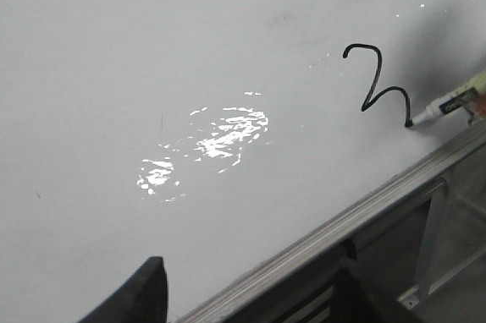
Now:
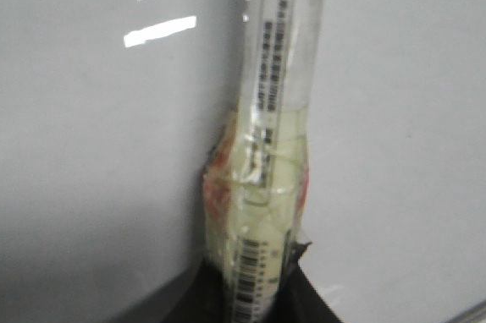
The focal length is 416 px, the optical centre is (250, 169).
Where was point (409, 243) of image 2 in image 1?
[269, 189]
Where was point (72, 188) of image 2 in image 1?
[105, 172]
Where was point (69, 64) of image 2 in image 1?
[99, 127]
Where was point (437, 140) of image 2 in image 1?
[264, 137]
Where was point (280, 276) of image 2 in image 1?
on the gripper
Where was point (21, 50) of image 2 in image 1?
[83, 125]
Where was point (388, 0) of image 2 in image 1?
[217, 85]
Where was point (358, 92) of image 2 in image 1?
[216, 121]
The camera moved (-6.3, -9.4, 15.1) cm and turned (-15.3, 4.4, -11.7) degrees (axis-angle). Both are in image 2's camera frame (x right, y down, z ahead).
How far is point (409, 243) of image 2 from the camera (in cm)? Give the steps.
In image 1: (269, 189)
Lens distortion: small
Corrected for the turn = (269, 189) rotated by (15.3, -4.4, 11.7) degrees = (244, 77)
Disparity in y = 77 − 243 = -166 px
Pixels from centre = 77 − 169 = -92 px
Depth = (focal length × move down − pixels from centre × move ahead) ÷ disparity = (416 × (-9.4) − (-92) × 15.1) ÷ (-166) = (-3910.4 − (-1389.2)) ÷ (-166) = -2521.2 ÷ (-166) = 15.2 cm
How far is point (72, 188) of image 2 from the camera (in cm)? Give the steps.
In image 1: (105, 172)
Lens distortion: small
Corrected for the turn = (105, 172) rotated by (15.3, -4.4, 11.7) degrees = (75, 22)
Disparity in y = 22 − 188 = -166 px
Pixels from centre = 22 − 169 = -147 px
Depth = (focal length × move down − pixels from centre × move ahead) ÷ disparity = (416 × (-9.4) − (-147) × 15.1) ÷ (-166) = (-3910.4 − (-2219.7)) ÷ (-166) = -1690.7 ÷ (-166) = 10.2 cm
